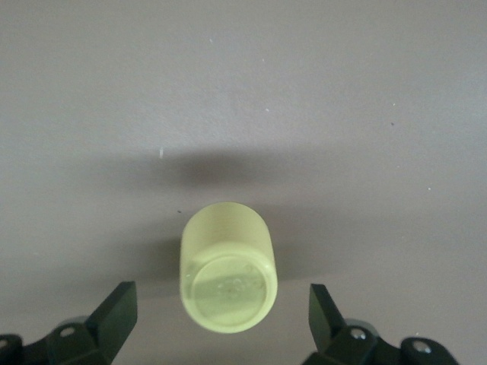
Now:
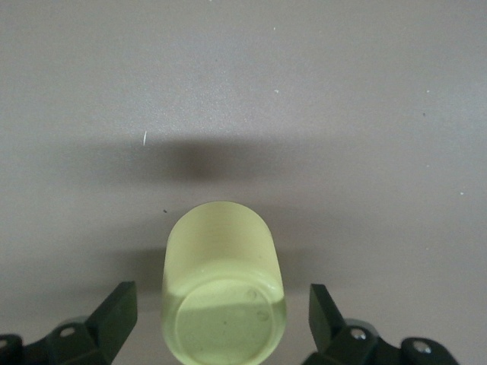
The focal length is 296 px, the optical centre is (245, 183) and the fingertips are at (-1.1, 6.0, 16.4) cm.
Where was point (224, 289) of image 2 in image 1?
[227, 265]
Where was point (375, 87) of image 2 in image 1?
[349, 103]
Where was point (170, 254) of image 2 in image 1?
[185, 243]
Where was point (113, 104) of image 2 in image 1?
[135, 126]
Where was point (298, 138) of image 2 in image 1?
[287, 147]
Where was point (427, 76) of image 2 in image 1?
[392, 92]
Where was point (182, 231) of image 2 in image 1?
[194, 225]
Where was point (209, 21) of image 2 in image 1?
[210, 57]
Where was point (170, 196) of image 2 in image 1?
[183, 199]
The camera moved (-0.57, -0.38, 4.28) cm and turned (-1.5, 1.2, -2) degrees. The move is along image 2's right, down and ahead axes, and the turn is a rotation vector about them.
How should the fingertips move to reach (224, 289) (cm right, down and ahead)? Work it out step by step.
Match in image 1: (227, 265)
Lens distortion: small
Corrected for the turn = (227, 265) rotated by (1.5, -1.2, 2) degrees = (218, 256)
Parallax in y = 256 − 289 = -33 px
Pixels from centre = 256 − 183 = 73 px
Depth = (focal length × move down − pixels from centre × move ahead) / parallax = (296 × (-0.38) − 73 × 4.28) / (-33) = (-112.48 − 312.44) / (-33) = -424.92 / (-33) = 12.9 cm
Right of the camera = (x − centre x) × depth / focal length = (224 − 245) × 12.9 / 296 = -0.9 cm
Down from the camera = (y − centre y) × depth / focal length = (289 − 183) × 12.9 / 296 = 4.6 cm
From the fingertips = (right, down, depth) − fingertips = (-0.9, 4.6, 12.9) − (-1.1, 6.0, 16.4) = (0.2, -1.4, -3.5) cm
Between the fingers? maybe
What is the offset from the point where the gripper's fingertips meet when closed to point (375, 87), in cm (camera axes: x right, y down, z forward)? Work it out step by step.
Match in image 1: (349, 103)
Lens distortion: small
Corrected for the turn = (349, 103) rotated by (1.5, -1.2, 2) degrees = (346, 99)
Parallax in x = 346 − 375 = -29 px
Pixels from centre = 346 − 245 = 101 px
Depth = (focal length × move right − pixels from centre × move ahead) / parallax = (296 × (-0.57) − 101 × 4.28) / (-29) = (-168.72 − 432.28) / (-29) = -601 / (-29) = 20.7 cm
Right of the camera = (x − centre x) × depth / focal length = (375 − 245) × 20.7 / 296 = 9.1 cm
Down from the camera = (y − centre y) × depth / focal length = (87 − 183) × 20.7 / 296 = -6.7 cm
From the fingertips = (right, down, depth) − fingertips = (9.1, -6.7, 20.7) − (-1.1, 6.0, 16.4) = (10.2, -12.7, 4.3) cm
Between the fingers? no
